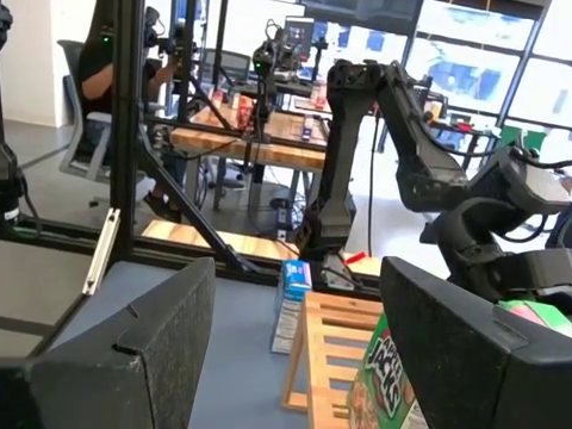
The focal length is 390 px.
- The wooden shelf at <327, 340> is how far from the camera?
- roughly 38.3 cm
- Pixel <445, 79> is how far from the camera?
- roughly 464.9 cm
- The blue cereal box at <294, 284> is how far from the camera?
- roughly 53.2 cm
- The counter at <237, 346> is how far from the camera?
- roughly 58.0 cm
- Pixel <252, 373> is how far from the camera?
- roughly 53.8 cm
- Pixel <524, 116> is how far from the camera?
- roughly 474.9 cm
